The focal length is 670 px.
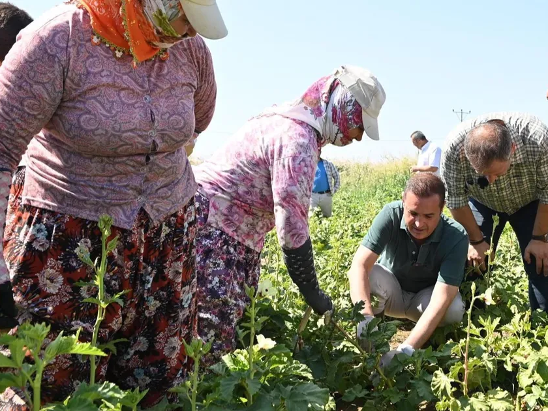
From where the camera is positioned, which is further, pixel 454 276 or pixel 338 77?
pixel 454 276

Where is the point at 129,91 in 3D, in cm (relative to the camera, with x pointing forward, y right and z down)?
(180, -38, -30)

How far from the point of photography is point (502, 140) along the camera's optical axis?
10.3 ft

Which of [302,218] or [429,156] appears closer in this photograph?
[302,218]

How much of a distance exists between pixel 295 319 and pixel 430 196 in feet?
3.03

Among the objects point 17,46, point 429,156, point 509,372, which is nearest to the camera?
point 17,46

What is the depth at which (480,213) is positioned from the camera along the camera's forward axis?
12.9 ft

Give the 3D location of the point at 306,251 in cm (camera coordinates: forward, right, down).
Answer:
(238, 11, 16)

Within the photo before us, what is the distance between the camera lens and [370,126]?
7.98 ft

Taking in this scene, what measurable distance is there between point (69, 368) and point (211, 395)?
412mm

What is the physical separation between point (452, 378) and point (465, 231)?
121 centimetres

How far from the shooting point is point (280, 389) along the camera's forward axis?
180 cm

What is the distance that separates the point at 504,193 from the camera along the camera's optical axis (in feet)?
11.8

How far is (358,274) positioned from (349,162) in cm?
2137

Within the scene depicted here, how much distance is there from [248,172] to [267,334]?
717 millimetres

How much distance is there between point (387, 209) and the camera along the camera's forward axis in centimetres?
357

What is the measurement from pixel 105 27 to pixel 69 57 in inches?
5.0

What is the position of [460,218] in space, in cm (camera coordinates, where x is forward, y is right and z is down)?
(373, 105, 8)

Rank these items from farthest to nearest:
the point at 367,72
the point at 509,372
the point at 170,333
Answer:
1. the point at 509,372
2. the point at 367,72
3. the point at 170,333

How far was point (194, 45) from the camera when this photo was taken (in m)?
2.04

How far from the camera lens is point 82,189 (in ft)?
5.94

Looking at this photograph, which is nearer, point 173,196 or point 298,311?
point 173,196

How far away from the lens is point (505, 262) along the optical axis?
4.72 meters
